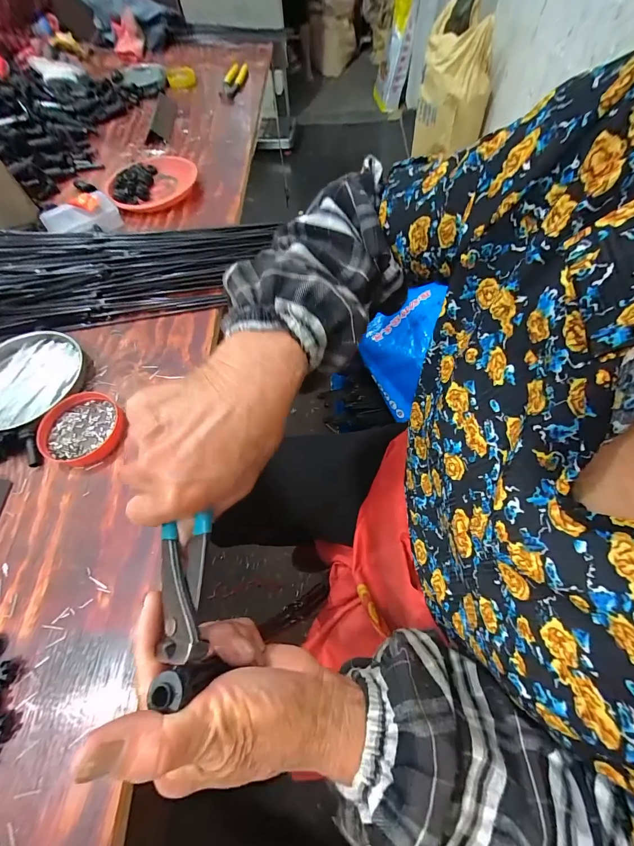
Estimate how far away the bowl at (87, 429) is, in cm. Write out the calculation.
Edge pixels: (37, 429), (126, 429)
True size ≈ 9.3 cm
Size in pixels = 126 - 37 = 89 px
Focal length ≈ 330 px
Distance = focal length · true size / size in pixels = 330 · 9.3 / 89 = 34.5 cm
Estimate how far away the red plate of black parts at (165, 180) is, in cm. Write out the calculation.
Edge pixels: (108, 196), (197, 168)
True size ≈ 15.8 cm
Size in pixels = √((197 - 108)² + (196 - 168)²) = 93 px
Distance = focal length · true size / size in pixels = 330 · 15.8 / 93 = 56.1 cm
